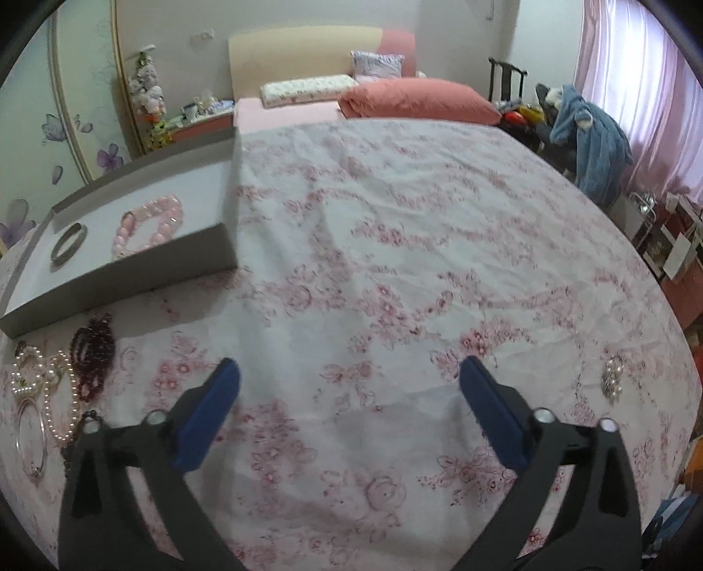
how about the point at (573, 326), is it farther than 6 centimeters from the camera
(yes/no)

yes

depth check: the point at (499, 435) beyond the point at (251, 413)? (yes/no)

no

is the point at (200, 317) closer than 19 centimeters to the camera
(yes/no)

yes

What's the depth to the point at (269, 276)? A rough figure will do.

16 centimeters

